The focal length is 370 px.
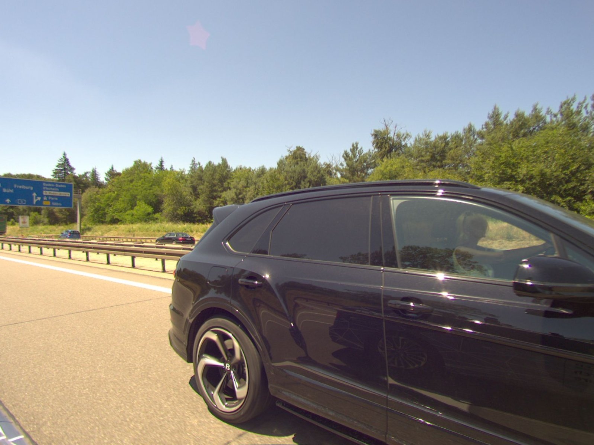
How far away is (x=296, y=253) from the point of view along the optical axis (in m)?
3.35

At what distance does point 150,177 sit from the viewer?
7427 cm

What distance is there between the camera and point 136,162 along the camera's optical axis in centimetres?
7735

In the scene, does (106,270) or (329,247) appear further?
(106,270)

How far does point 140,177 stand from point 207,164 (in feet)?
44.9

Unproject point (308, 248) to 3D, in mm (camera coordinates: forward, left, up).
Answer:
(3321, -106, -228)

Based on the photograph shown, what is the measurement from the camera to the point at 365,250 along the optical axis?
3.37m

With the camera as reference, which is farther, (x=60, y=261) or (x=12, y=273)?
(x=60, y=261)

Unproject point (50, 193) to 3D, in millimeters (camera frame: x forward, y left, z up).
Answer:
(63485, 43519, 4989)

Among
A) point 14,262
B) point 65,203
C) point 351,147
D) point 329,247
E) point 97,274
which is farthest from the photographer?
point 65,203

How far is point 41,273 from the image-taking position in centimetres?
1109

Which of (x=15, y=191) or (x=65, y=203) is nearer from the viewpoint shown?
(x=15, y=191)

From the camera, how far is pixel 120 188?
253 feet

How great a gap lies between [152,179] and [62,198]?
16.3m

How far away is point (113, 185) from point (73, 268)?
238 ft

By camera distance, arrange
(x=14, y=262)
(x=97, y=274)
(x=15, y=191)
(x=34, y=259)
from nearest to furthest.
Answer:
(x=97, y=274)
(x=14, y=262)
(x=34, y=259)
(x=15, y=191)

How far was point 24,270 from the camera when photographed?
39.2ft

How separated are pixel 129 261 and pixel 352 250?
45.7 ft

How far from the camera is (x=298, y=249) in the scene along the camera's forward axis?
3.36m

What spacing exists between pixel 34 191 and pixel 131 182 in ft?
61.0

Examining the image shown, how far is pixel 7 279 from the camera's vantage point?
32.4 feet

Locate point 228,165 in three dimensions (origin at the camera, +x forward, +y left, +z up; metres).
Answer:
(68.62, 12.73, 10.26)

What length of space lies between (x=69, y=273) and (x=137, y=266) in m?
2.47
